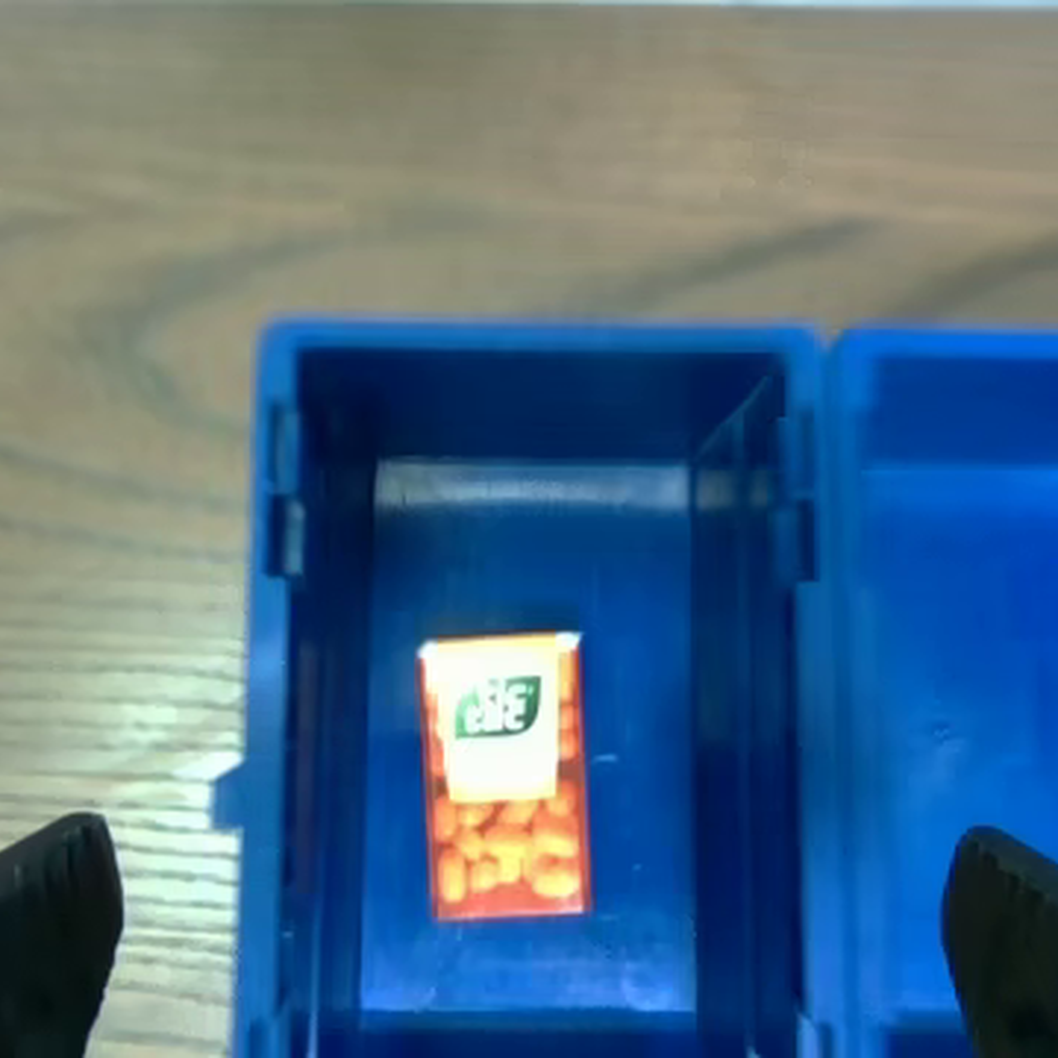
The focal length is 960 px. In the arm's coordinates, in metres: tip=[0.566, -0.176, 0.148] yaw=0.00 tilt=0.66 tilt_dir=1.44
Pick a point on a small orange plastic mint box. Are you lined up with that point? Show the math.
Small orange plastic mint box: at (504, 703)
Going straight down, the gripper lands at: (490, 790)
Offset right in the picture ≈ 0.003 m
Offset up in the picture ≈ 0.019 m
Picture right, in the arm's axes = (cos(yaw), sin(yaw)) = (cos(0.00), sin(0.00)) = (1.000, 0.000)
Picture up, in the arm's axes = (-sin(yaw), cos(yaw)) = (0.000, 1.000)
Move = offset right * picture right + offset up * picture up = 0.003 * (1.000, 0.000) + 0.019 * (0.000, 1.000) = (0.003, 0.019) m
Goal = tip + move = (0.566, -0.176) + (0.003, 0.019) = (0.569, -0.157) m
Distance to move = sqrt(0.003^2 + 0.019^2) = 0.019 m
Lined up (within 0.02 m)? 0.019 < 0.02, so yes
